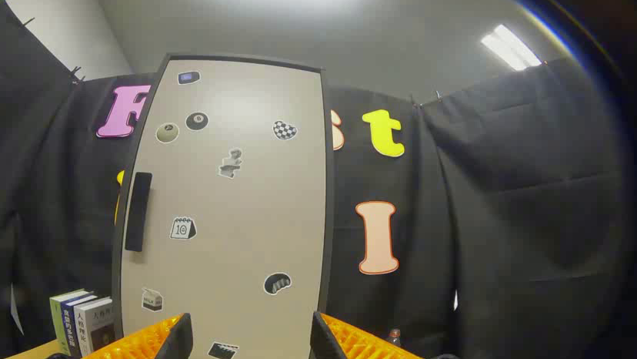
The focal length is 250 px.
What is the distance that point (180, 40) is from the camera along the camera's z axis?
1652mm

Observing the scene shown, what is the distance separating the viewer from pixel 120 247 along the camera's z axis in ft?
0.956

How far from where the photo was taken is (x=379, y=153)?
1020mm

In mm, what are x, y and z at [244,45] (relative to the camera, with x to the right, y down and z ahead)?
(-515, -1313, 1766)

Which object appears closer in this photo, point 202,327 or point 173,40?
point 202,327

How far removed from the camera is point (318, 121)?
0.496 m

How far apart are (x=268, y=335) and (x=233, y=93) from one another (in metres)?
0.511

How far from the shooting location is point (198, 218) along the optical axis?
36.2cm

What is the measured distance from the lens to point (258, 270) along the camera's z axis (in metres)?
0.371

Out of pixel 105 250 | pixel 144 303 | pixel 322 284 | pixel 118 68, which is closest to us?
pixel 144 303

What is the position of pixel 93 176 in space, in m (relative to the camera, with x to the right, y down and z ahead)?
(-0.830, -0.054, 0.676)

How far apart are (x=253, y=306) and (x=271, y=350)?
102 mm

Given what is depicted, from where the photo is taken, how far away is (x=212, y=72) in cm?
45.3

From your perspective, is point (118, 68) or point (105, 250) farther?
point (118, 68)

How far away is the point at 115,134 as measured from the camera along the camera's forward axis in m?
0.761

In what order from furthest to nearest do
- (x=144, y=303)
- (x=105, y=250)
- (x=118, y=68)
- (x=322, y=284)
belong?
(x=118, y=68) → (x=105, y=250) → (x=322, y=284) → (x=144, y=303)

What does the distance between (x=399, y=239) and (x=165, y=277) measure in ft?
2.693

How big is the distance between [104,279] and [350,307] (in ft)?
2.940

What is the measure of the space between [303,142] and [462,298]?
32.54 inches

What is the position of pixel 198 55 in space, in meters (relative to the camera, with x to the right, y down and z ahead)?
(-0.238, -0.331, 0.456)

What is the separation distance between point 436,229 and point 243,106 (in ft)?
2.719

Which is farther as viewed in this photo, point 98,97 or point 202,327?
point 98,97

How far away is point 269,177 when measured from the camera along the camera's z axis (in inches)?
16.78
